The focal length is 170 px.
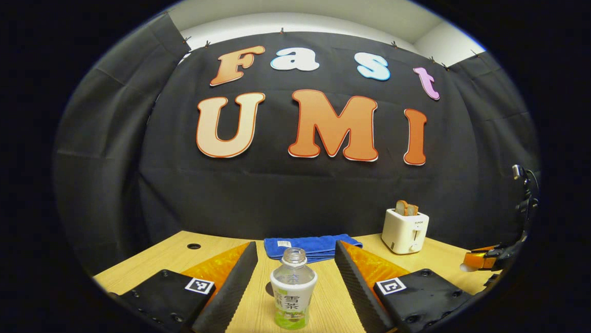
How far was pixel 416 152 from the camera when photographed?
2.202 ft

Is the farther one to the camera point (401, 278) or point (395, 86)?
point (395, 86)

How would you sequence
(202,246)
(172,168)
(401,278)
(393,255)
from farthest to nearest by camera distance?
(172,168) > (202,246) > (393,255) > (401,278)

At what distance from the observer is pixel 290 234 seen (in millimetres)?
652

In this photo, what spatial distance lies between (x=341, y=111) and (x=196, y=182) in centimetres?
72.8

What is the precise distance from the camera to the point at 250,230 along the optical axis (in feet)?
2.101

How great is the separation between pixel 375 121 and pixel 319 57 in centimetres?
48.1

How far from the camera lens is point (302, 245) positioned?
54.0cm

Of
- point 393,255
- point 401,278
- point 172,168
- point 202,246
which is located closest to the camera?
point 401,278

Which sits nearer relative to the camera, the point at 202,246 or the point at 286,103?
the point at 202,246

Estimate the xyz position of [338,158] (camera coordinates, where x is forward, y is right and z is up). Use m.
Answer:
(0.665, 0.181, 0.041)

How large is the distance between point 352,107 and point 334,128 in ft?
0.494

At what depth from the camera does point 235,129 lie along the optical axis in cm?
63.4

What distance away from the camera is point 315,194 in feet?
2.166

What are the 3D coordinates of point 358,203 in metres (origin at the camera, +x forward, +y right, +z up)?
(0.666, 0.278, -0.180)

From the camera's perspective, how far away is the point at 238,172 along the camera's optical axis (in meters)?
0.641

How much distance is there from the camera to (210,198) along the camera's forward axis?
0.628m

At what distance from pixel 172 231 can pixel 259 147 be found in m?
0.675

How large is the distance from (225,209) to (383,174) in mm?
724

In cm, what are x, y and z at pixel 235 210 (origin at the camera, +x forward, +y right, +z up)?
(63.8, -25.7, -20.8)

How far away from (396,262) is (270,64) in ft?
3.489

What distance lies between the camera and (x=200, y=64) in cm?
65.4

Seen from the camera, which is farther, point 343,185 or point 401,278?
point 343,185
